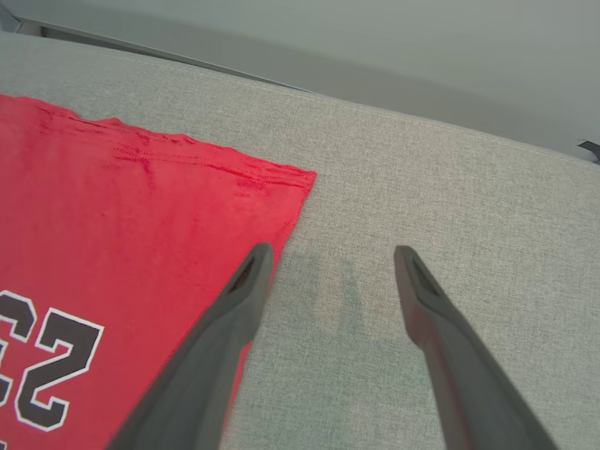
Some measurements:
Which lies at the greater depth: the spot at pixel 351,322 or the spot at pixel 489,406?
spot at pixel 351,322
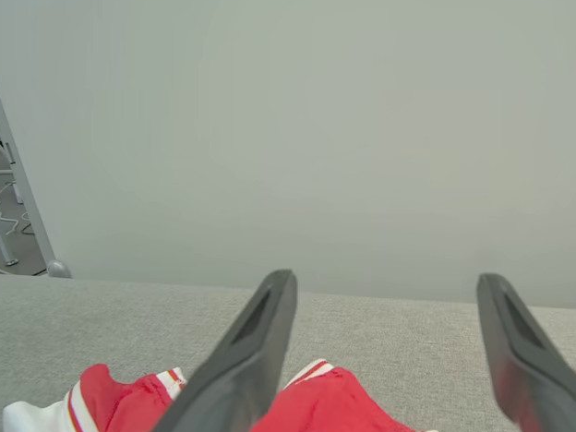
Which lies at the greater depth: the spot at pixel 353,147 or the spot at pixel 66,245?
spot at pixel 66,245
